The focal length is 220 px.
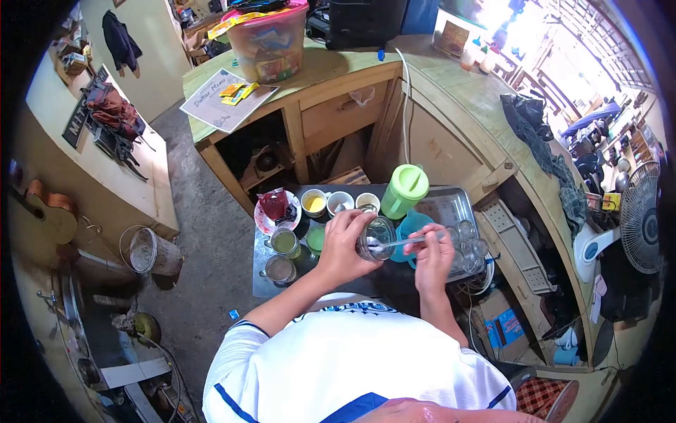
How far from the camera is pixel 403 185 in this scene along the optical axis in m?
0.578

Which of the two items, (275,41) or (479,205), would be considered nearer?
(275,41)

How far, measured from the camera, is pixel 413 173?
590mm

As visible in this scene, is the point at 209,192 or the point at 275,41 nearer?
the point at 275,41

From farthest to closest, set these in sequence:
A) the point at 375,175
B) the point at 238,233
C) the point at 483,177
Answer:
the point at 238,233 → the point at 375,175 → the point at 483,177

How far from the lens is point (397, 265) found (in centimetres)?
67.5

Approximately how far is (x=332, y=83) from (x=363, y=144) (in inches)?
28.02

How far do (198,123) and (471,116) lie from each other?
880mm

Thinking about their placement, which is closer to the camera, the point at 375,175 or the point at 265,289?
the point at 265,289

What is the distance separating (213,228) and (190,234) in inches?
9.48

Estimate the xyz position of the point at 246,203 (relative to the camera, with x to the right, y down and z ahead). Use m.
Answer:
(-0.391, -0.013, 0.826)

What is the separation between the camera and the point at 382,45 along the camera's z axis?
71.9 centimetres

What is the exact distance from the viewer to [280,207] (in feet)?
2.337

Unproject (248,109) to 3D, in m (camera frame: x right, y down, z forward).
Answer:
(-0.262, -0.270, 0.521)

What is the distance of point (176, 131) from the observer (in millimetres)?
2096

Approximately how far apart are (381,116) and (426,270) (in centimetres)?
88.0

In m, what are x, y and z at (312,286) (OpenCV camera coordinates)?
(-0.051, 0.135, 0.347)

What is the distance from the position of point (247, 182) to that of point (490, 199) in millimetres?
1007

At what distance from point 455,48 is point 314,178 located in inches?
37.73

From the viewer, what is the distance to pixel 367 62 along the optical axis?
2.168ft

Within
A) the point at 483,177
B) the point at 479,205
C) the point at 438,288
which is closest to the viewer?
the point at 438,288

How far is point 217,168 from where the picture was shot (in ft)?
1.983

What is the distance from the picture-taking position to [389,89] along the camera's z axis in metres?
0.828
